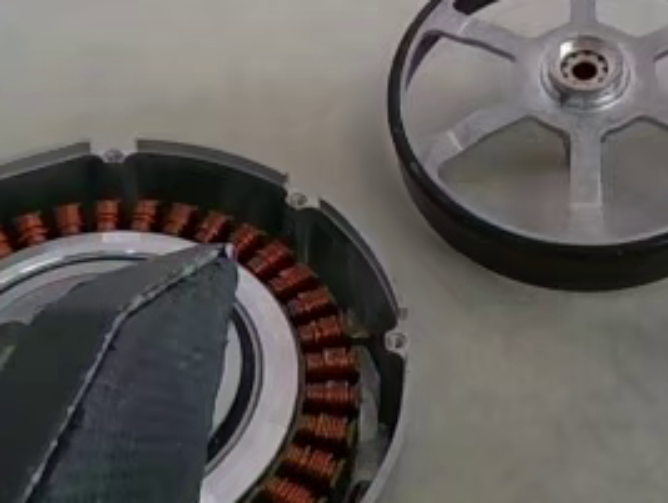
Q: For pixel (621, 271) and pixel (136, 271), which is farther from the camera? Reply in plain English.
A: It would be pixel (621, 271).
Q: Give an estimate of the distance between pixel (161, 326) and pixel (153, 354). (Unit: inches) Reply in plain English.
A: About 0.1 inches apart.
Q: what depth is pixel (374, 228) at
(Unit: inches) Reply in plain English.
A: Roughly 7.8 inches from the viewpoint.
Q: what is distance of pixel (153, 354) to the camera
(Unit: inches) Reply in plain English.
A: Close to 3.3 inches.
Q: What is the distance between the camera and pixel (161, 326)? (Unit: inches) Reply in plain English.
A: The depth is 3.3 inches.
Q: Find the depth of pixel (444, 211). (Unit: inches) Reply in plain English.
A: 7.4 inches.
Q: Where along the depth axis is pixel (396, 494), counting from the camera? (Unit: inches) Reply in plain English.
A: Close to 6.3 inches.
